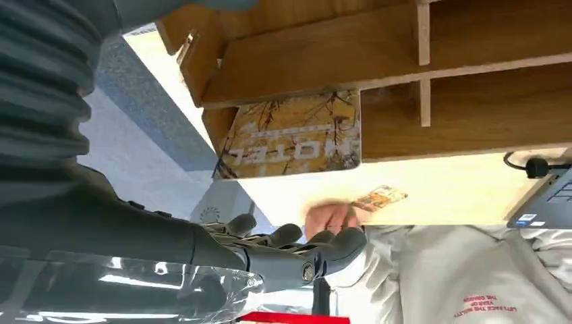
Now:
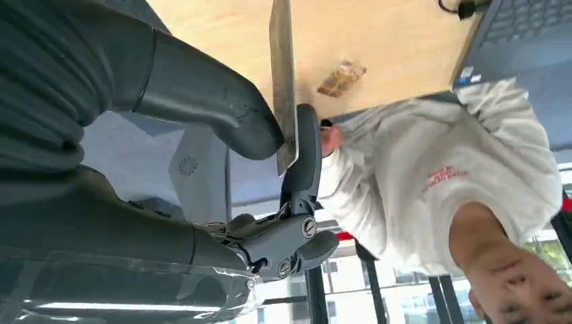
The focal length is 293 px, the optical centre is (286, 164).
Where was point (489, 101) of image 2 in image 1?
[548, 232]
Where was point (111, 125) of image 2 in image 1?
[150, 155]
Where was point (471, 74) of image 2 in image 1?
[532, 219]
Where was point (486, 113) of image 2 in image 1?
[544, 244]
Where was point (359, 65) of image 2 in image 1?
[401, 191]
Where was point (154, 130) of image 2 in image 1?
[188, 165]
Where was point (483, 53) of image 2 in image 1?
[550, 205]
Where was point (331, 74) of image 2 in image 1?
[367, 194]
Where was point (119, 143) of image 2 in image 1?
[153, 171]
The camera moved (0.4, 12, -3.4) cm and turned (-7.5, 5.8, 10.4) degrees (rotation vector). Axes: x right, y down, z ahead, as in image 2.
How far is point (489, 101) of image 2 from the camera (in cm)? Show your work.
In image 1: (548, 232)
Lens distortion: small
Without the rotation = (548, 232) rotated by (7.5, -5.8, -10.4) degrees = (500, 148)
Shift in y = 148 - 101 = 47 px
Pixels from centre = 148 - 164 = -16 px
Depth = (focal length * move down - pixels from centre * move ahead) / shift = (293 * 12 - (-16) * (-3.4)) / 47 = (3516 - 54.4) / 47 = 3461.6 / 47 = 73.7 cm
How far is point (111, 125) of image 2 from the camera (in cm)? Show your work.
In image 1: (150, 155)
Lens distortion: small
Without the rotation = (150, 155) rotated by (7.5, -5.8, -10.4) degrees = (108, 144)
Shift in y = 144 - 125 = 19 px
Pixels from centre = 144 - 164 = -20 px
Depth = (focal length * move down - pixels from centre * move ahead) / shift = (293 * 12 - (-20) * (-3.4)) / 19 = (3516 - 68) / 19 = 3448 / 19 = 181.5 cm
